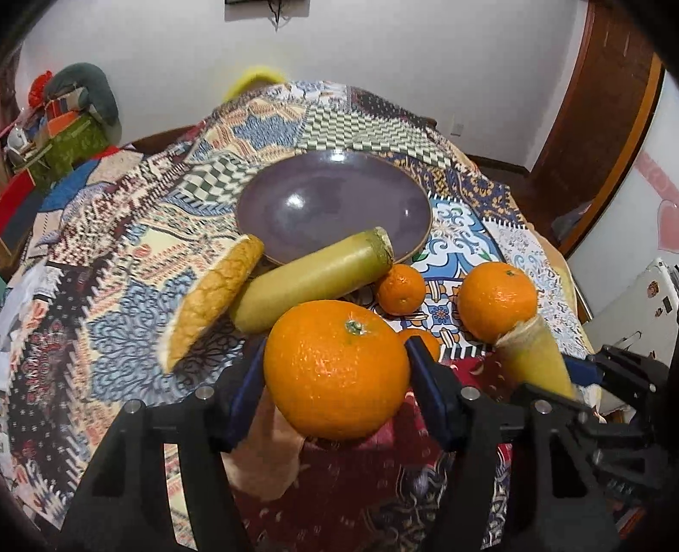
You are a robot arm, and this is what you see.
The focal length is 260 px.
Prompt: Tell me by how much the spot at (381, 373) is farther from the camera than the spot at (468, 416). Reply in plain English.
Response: The range offset of the spot at (381, 373) beyond the spot at (468, 416) is 26 mm.

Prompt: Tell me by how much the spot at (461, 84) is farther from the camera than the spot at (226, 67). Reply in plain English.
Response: The range offset of the spot at (461, 84) beyond the spot at (226, 67) is 248 mm.

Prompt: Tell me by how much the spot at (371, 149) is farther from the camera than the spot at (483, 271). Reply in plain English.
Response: The range offset of the spot at (371, 149) beyond the spot at (483, 271) is 203 mm.

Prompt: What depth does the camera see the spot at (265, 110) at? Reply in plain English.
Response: The image puts the spot at (265, 110) at a depth of 436 mm.

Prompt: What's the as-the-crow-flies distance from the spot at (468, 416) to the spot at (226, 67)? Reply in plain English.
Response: A straight line from the spot at (468, 416) to the spot at (226, 67) would be 1533 mm long.

